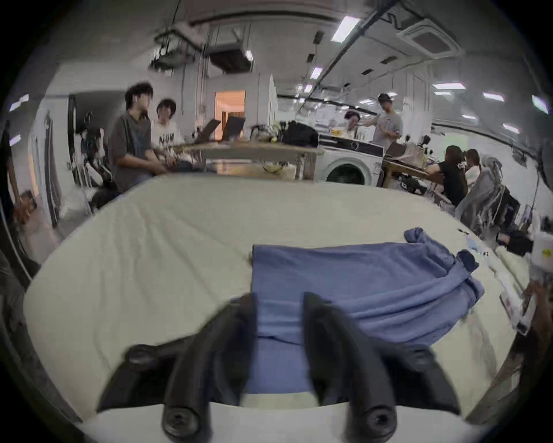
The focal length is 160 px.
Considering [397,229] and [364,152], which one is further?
[364,152]

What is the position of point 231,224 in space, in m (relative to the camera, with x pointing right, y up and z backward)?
(-0.124, -0.007, -0.439)

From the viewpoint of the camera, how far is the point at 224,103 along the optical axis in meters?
4.71

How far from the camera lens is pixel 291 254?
33.0 centimetres

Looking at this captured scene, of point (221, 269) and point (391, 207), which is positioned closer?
point (221, 269)

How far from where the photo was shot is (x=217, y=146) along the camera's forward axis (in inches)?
34.79

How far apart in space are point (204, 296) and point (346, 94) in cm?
911.1

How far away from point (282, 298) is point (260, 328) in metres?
0.07

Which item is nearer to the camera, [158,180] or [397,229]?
[397,229]

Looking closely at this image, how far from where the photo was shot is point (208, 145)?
3.020 feet

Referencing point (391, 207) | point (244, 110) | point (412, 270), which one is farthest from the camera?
point (244, 110)

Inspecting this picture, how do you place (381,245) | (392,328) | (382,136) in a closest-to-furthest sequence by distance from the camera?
1. (392,328)
2. (381,245)
3. (382,136)

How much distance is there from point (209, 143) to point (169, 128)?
864 mm

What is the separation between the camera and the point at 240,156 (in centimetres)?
103.0

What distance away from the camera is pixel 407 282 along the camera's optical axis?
0.27 m

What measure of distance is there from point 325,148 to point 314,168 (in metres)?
0.18

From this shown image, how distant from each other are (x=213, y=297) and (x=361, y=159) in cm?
133.7

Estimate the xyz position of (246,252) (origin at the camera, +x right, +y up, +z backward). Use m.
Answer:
(-0.065, -0.065, -0.349)

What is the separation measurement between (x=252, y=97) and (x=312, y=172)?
17.599 ft

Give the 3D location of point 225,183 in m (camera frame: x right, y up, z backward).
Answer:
(-0.248, 0.186, -0.753)

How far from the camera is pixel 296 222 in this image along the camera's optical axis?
475mm

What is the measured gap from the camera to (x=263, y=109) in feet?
16.18

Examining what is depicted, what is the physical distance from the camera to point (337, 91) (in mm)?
5822
